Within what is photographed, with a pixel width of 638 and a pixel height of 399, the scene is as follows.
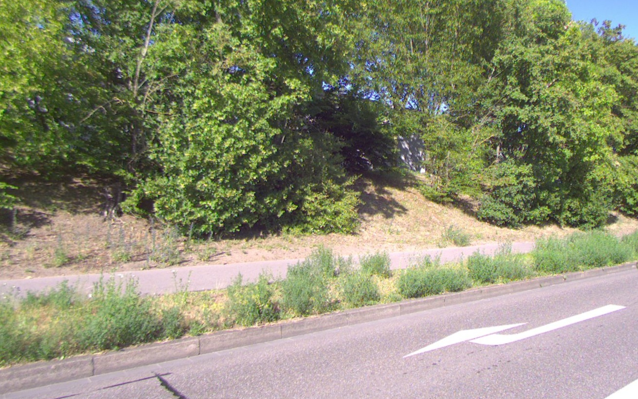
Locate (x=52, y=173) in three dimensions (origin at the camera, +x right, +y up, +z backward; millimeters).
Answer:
(-5927, 561, -11179)

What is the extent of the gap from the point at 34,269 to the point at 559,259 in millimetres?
9748

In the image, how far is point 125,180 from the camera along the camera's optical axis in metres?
10.8

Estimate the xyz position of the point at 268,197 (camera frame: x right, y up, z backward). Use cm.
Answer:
(-116, 5, -1138)

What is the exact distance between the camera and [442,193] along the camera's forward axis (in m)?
18.4

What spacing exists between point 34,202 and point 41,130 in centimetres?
148

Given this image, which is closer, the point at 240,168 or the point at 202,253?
the point at 202,253

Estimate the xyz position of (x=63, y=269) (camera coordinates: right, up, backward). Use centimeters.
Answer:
(-419, -111, -823)

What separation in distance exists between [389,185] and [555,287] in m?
9.67

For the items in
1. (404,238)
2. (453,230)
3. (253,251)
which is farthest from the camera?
(453,230)

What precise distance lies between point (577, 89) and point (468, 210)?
590 centimetres

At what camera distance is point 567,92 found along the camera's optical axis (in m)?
15.8

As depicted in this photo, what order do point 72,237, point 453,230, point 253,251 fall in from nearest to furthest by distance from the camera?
point 72,237 < point 253,251 < point 453,230

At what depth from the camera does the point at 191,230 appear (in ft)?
32.4

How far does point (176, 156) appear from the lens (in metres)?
10.6

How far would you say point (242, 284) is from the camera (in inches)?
303

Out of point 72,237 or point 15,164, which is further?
point 15,164

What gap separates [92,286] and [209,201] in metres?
3.48

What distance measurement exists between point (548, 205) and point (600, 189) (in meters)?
3.84

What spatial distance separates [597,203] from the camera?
66.9ft

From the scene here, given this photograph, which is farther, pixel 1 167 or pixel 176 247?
pixel 1 167

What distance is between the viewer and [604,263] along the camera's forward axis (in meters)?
11.3

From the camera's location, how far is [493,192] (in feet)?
60.2
